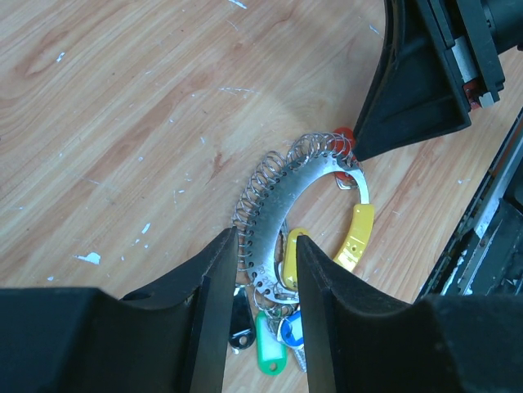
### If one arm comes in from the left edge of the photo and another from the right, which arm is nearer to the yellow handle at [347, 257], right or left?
right

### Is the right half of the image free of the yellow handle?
no

